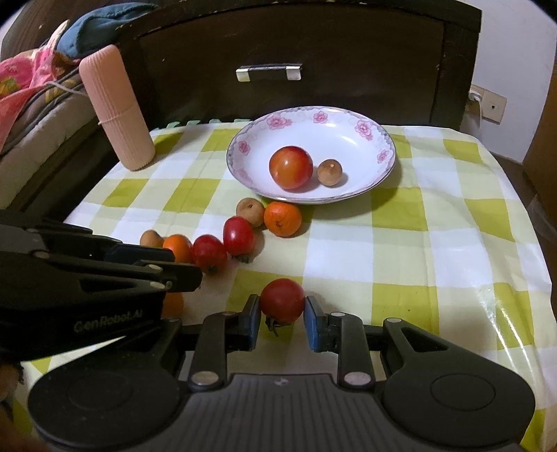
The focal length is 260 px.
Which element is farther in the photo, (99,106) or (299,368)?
(99,106)

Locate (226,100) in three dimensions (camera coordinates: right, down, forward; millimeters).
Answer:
(-87, -226, 363)

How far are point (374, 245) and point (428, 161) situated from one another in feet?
0.492

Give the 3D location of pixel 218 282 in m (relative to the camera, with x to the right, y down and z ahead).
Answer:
(-0.054, 0.034, 0.218)

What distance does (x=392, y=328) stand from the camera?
82 mm

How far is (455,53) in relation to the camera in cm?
20.3

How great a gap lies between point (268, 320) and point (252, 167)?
0.640 ft

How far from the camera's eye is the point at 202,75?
33.4cm

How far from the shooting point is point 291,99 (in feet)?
1.107

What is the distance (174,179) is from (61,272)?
0.890ft

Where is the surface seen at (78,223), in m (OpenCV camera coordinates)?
(-0.281, -0.026, 0.278)

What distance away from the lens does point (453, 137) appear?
0.286 metres

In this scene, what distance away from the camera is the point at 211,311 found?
0.201 meters

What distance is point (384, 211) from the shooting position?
0.241m

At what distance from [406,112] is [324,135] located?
0.127 m

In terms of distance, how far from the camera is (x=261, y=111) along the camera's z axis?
1.200ft

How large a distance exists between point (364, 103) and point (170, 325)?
0.355 metres

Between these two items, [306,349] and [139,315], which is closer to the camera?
[139,315]

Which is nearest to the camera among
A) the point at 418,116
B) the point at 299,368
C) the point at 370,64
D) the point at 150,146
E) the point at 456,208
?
the point at 299,368

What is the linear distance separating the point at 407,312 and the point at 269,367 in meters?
0.112

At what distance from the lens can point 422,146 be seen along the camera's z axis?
28.7cm

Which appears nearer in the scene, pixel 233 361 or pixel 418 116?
pixel 233 361

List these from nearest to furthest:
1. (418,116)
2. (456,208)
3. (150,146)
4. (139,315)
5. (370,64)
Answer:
(139,315) → (456,208) → (370,64) → (418,116) → (150,146)
